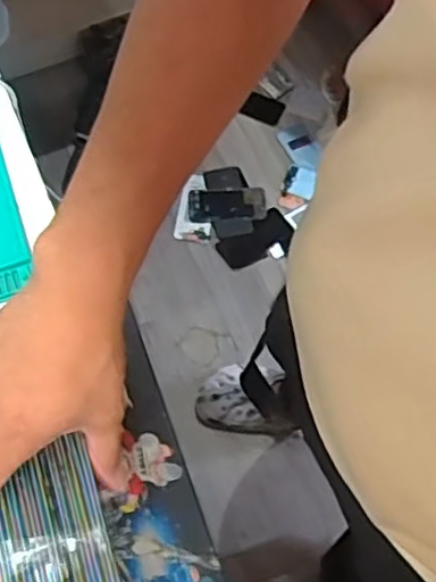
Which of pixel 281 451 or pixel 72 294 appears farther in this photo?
pixel 281 451

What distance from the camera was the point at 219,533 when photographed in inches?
47.49

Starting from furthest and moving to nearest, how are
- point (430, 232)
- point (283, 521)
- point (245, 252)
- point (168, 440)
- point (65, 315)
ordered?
point (245, 252) > point (283, 521) > point (168, 440) > point (65, 315) > point (430, 232)

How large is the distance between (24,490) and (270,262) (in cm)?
99.6

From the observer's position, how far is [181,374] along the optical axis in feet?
4.284

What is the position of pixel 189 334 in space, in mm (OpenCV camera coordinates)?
(-55, 78, 1329)

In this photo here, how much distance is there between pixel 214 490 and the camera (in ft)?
4.053

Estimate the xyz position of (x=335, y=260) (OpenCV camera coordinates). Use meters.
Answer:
(0.049, -0.013, 0.302)

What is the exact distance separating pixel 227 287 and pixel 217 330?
88mm

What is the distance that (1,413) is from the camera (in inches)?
15.38

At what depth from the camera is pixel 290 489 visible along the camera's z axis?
123.2 centimetres

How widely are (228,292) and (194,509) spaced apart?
87.4 cm

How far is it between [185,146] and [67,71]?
4.179ft

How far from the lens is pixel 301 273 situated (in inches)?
13.68

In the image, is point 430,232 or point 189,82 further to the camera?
point 189,82

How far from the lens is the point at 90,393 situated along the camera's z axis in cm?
40.1

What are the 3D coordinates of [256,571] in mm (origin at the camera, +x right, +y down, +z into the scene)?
(56, 433, 1175)

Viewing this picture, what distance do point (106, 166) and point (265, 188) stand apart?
1.113 meters

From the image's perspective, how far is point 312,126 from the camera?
147.6 centimetres

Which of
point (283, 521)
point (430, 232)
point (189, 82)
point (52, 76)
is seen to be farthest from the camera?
point (52, 76)

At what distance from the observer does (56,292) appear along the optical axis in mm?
385

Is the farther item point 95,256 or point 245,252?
point 245,252

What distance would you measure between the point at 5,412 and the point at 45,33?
1.267 meters
